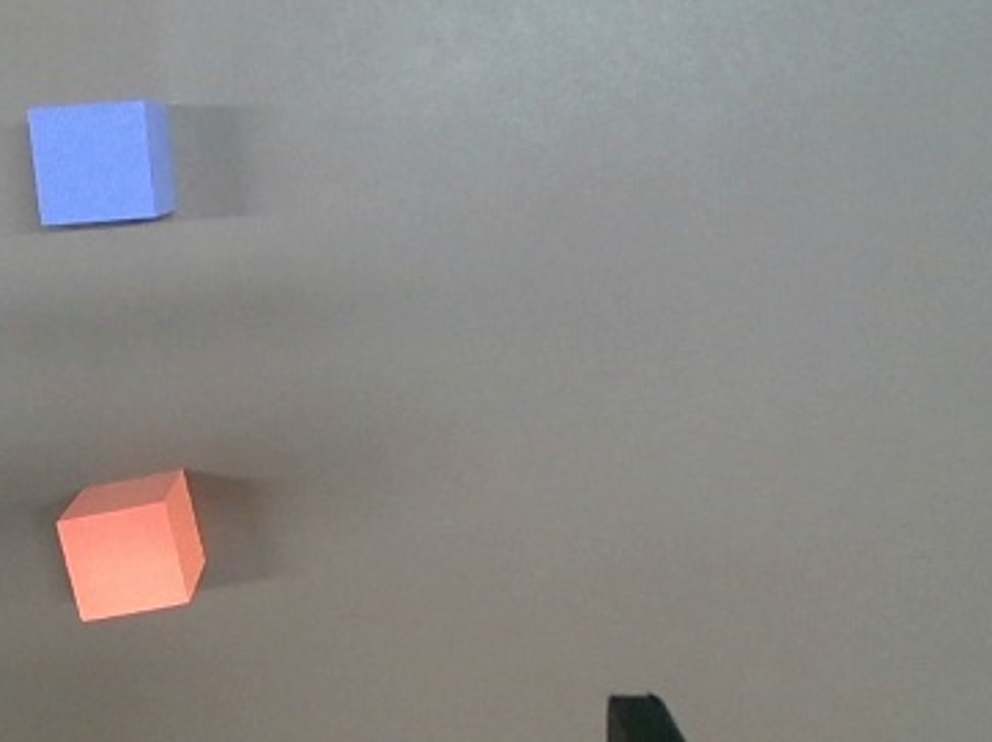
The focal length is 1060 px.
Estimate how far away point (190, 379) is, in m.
0.620
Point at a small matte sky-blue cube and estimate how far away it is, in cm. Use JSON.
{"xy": [100, 154], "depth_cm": 53.6}
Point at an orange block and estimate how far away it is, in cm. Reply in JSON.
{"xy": [130, 538], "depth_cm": 57.8}
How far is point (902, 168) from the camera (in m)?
0.591
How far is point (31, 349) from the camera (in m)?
0.617
